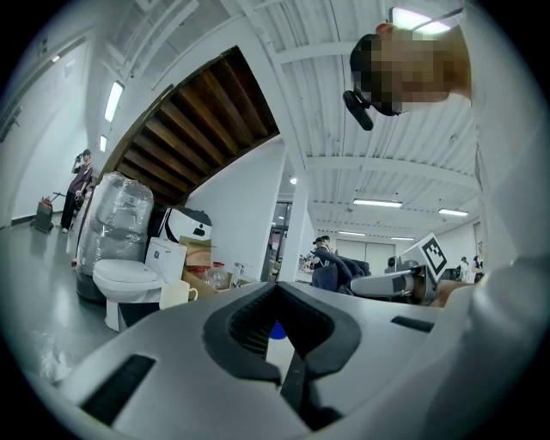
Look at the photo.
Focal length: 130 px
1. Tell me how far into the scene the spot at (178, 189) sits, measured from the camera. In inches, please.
~76.6 in
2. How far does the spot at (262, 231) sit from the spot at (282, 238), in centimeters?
~476.0 cm
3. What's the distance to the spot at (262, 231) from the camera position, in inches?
~56.6 in
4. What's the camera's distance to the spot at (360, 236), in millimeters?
~4493 mm
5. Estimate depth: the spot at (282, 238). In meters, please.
~6.110 m
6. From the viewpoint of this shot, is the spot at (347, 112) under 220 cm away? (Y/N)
Y
